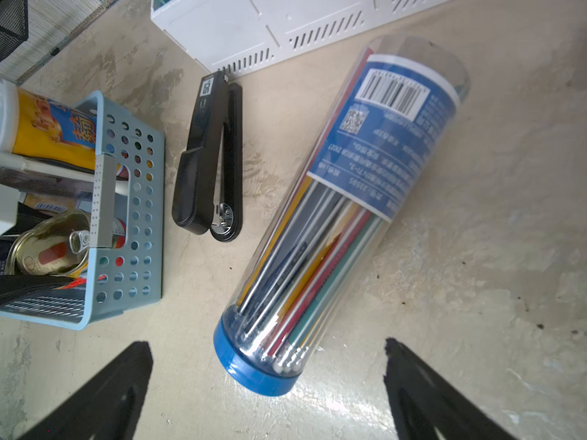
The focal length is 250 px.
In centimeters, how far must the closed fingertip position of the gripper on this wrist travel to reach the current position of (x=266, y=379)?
6.9

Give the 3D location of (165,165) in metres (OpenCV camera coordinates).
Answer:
(-0.162, -0.064, 0.294)

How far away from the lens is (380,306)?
0.613 ft

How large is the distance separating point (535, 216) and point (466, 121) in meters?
0.067

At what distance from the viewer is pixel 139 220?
24.9 cm

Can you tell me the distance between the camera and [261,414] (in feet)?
0.697

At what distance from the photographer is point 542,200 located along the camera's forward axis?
161 mm

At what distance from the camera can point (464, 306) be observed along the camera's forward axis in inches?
6.65

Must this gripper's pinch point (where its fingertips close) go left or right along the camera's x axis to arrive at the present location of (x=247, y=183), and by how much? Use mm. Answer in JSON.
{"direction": "left", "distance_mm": 36}

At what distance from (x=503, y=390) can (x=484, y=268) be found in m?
0.065

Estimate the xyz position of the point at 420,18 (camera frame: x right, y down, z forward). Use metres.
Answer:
(0.094, -0.142, 0.197)

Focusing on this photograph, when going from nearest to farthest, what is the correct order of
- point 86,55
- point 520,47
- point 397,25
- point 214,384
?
point 520,47 < point 397,25 < point 214,384 < point 86,55

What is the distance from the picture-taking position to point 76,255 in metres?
0.239

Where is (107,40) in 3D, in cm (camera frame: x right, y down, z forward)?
(-31.9, -28.7, 38.6)

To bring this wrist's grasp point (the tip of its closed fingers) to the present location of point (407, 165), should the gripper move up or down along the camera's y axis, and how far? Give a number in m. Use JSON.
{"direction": "up", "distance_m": 0.077}

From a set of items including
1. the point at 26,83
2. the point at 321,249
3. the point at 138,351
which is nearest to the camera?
the point at 138,351

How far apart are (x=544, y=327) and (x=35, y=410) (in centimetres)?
64.2

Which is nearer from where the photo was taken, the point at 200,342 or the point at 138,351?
the point at 138,351

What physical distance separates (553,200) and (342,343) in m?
0.153

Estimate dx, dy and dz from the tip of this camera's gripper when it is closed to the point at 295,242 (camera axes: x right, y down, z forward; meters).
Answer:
(0.011, -0.037, 0.064)

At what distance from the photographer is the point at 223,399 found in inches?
9.01

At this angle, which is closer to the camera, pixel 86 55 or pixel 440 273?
pixel 440 273

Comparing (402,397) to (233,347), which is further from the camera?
(233,347)

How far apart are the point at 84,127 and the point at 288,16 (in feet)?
0.671

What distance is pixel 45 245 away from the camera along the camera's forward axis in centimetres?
22.8

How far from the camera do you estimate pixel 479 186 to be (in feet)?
0.566

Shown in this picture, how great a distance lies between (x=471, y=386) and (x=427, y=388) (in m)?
0.120
